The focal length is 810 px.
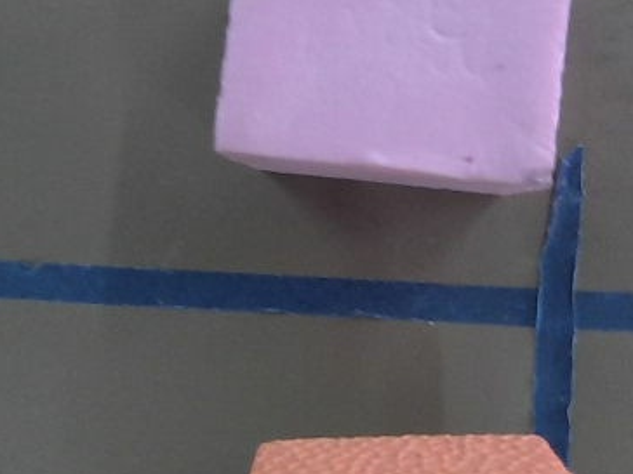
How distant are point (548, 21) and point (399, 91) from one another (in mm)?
30

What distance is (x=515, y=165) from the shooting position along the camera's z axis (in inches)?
5.67

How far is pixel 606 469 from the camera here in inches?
7.99

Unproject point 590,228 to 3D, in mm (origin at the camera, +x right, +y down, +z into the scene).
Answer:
(69, -2, 202)

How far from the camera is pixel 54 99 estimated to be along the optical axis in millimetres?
210

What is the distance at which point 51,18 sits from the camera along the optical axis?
210 millimetres

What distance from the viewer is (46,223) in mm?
211

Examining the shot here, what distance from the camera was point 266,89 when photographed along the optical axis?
0.146 meters

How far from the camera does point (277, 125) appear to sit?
0.480 ft

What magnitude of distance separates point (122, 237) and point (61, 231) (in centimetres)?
1.6

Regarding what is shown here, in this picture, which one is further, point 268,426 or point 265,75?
point 268,426

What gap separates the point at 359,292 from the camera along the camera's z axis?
0.206 meters

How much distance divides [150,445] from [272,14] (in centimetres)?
11.8

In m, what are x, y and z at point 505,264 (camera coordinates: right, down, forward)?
(0.048, 0.007, 0.204)

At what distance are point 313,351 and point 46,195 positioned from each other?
0.080 metres

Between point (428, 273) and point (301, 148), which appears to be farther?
point (428, 273)

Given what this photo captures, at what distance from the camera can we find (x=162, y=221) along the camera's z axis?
0.686ft

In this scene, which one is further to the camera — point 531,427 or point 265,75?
point 531,427

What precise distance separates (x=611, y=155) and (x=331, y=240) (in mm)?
75

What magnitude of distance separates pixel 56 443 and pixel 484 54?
14.5 centimetres

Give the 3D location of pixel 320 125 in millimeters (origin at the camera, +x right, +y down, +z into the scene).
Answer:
(1, -20, 146)
